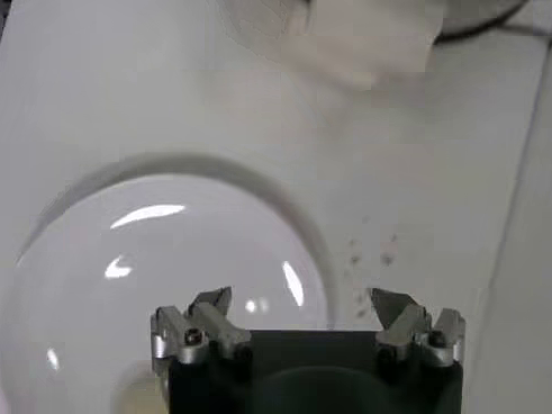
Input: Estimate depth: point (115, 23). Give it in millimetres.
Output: 375mm.
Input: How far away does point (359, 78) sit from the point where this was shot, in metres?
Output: 0.372m.
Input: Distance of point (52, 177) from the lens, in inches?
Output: 14.5in.
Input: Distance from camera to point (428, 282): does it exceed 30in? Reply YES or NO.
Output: NO.
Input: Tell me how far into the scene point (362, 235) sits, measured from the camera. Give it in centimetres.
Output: 43.0cm.
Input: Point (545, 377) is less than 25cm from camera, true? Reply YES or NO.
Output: NO.
